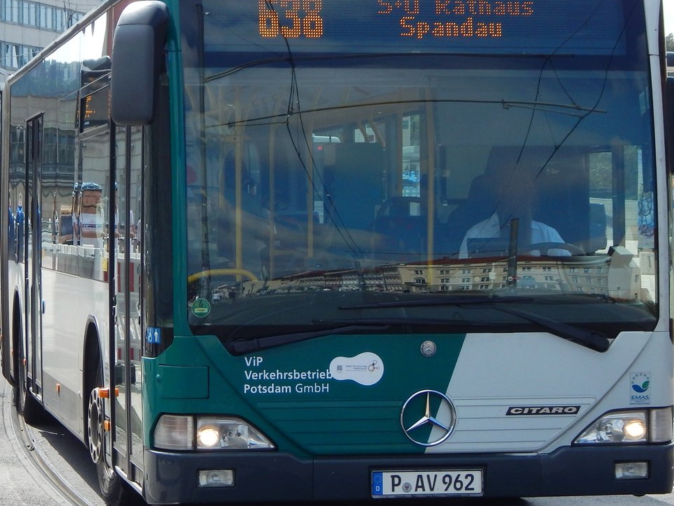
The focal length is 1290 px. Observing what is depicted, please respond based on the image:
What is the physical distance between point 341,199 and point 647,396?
165 centimetres

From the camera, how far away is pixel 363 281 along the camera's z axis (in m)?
5.61

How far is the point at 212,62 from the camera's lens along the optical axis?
5635mm

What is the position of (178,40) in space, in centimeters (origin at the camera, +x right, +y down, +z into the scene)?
(-69, -93, 562)

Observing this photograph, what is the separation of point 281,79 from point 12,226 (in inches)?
267

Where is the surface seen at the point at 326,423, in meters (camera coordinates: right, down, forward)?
(-0.05, 0.75, 5.64)

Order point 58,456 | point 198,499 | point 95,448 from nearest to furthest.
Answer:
point 198,499, point 95,448, point 58,456

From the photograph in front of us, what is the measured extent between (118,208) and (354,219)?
4.97ft

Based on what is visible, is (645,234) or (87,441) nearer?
(645,234)

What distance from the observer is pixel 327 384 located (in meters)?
5.63

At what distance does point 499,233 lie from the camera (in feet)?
18.7

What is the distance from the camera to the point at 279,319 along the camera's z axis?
5.58 meters

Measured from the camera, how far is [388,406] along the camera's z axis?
5646mm

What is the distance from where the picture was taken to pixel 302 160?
5.64 metres

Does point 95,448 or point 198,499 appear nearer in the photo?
point 198,499

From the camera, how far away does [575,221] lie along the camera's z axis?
5768 millimetres

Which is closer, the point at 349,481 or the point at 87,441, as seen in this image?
the point at 349,481

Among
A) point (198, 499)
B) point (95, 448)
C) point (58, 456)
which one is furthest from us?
point (58, 456)

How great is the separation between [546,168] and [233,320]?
1.56 meters

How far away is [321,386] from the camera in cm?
562

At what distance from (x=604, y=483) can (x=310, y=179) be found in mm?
1873

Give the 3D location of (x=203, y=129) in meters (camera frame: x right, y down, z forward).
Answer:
(-0.58, -0.54, 5.62)

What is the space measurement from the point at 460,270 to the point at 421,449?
0.80 metres
